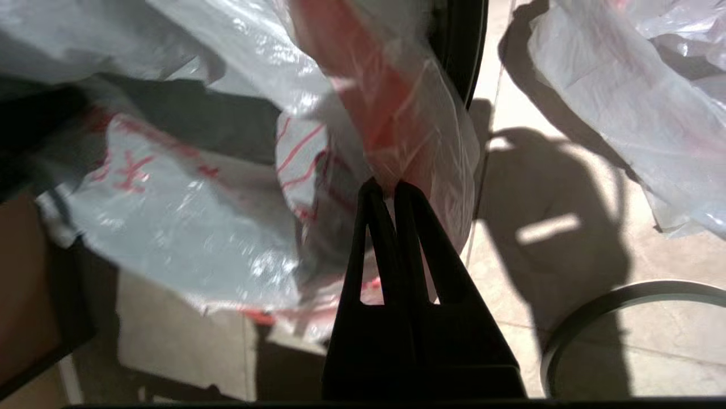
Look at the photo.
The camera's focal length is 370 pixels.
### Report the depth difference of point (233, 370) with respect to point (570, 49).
Subtracting the depth of point (570, 49) from that of point (233, 370) gives 39.3 centimetres.

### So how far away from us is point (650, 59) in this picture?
Looking through the camera, point (650, 59) is about 16.9 centimetres away.

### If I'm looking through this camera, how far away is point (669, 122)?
Measured from the camera, point (669, 122) is 17.3 centimetres away.

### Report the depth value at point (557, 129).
Seen from the camera, point (557, 129) lies at a depth of 37.9 centimetres.

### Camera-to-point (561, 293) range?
As far as I can tell, point (561, 293) is 42.8 centimetres from the camera.

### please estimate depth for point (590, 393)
From where the picture was taken, point (590, 393) is about 46.3 centimetres away.

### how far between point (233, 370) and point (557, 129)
Going straight from point (233, 370) to point (557, 129) covers 58.3 centimetres.

